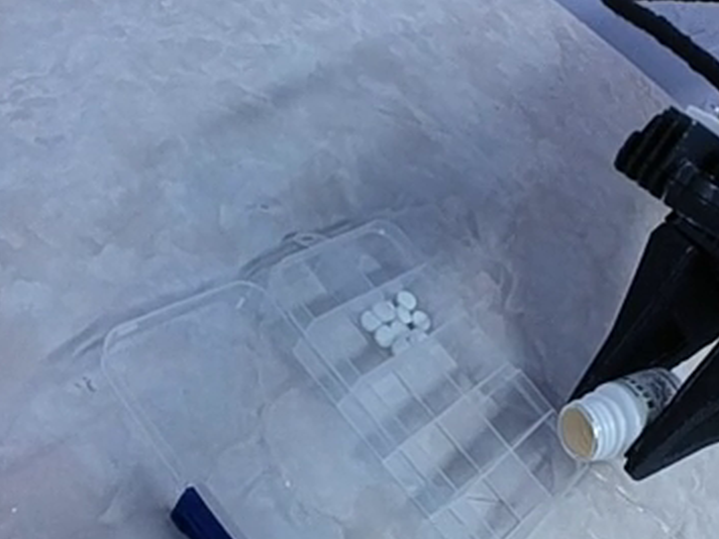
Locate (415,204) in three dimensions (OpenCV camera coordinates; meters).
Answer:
(0.026, -0.030, 0.328)

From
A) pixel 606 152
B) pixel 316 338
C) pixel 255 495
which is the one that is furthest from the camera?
pixel 606 152

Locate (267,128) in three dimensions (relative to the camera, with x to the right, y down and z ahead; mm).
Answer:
(-42, -64, 318)

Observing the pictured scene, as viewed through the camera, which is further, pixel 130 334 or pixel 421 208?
pixel 421 208

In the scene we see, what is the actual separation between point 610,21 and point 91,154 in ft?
1.858

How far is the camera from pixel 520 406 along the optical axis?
28.1 centimetres

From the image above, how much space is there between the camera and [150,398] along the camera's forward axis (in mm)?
215

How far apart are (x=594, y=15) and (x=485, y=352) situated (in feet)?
1.662

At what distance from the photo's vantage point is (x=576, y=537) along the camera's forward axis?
0.251m

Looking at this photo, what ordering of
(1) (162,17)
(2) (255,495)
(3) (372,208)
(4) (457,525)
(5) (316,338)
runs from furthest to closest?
(1) (162,17)
(3) (372,208)
(5) (316,338)
(4) (457,525)
(2) (255,495)

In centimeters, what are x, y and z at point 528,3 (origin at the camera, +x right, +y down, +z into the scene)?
(14.0, -22.5, 56.2)

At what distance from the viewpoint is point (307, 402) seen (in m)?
0.240

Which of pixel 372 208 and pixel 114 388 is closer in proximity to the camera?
pixel 114 388

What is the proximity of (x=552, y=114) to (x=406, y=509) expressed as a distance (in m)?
0.308

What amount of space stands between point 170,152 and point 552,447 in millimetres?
195

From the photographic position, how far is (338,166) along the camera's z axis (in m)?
0.322

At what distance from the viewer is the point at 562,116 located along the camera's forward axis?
0.456 meters

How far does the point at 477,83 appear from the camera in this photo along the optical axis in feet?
1.414

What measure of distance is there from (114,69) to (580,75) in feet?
1.177

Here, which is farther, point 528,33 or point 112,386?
point 528,33

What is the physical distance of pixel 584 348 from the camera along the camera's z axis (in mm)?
320

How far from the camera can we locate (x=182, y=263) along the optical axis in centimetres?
25.2

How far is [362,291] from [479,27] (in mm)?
285
